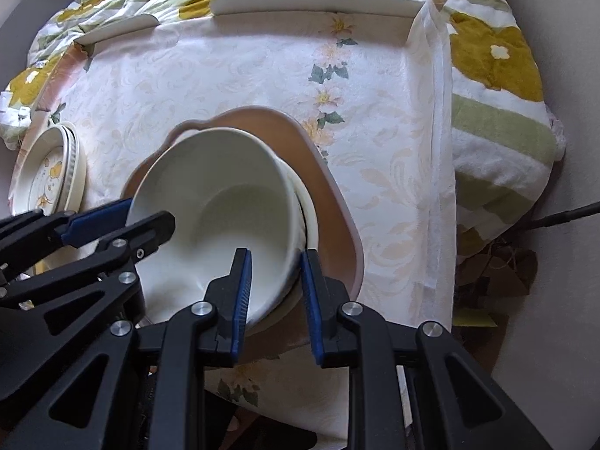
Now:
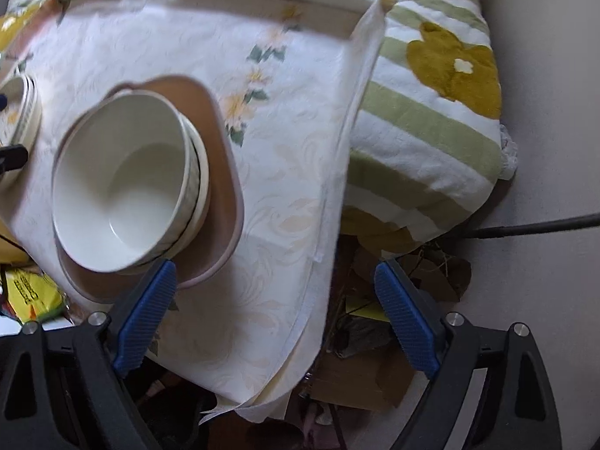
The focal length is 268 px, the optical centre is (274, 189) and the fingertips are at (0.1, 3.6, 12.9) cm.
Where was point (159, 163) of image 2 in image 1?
[248, 209]
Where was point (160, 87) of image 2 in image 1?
[234, 122]
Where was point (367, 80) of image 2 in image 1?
[448, 88]
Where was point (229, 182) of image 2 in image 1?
[338, 214]
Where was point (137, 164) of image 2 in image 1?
[220, 211]
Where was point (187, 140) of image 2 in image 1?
[285, 174]
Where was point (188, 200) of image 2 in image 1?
[301, 236]
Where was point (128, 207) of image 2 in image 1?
[217, 256]
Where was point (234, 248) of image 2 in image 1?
[360, 283]
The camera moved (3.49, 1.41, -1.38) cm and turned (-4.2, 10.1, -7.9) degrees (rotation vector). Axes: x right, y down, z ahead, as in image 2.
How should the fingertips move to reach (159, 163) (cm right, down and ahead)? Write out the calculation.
Match in image 1: (248, 209)
Lens distortion: too large to triangulate
Depth ≈ 17.1 cm
Right of the camera ≈ -7.9 cm
Down from the camera ≈ -1.8 cm
Offset = (right, down, depth) - fingertips = (-7.9, -1.8, 17.1) - (0.1, 3.6, 12.9) = (-8.0, -5.4, 4.2) cm
Between the fingers? no
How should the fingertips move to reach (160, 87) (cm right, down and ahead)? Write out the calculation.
Match in image 1: (234, 122)
Lens distortion: too large to triangulate
Depth ≈ 17.3 cm
Right of the camera ≈ -8.3 cm
Down from the camera ≈ -7.4 cm
Offset = (right, down, depth) - fingertips = (-8.3, -7.4, 17.3) - (0.1, 3.6, 12.9) = (-8.4, -11.0, 4.4) cm
Between the fingers? no
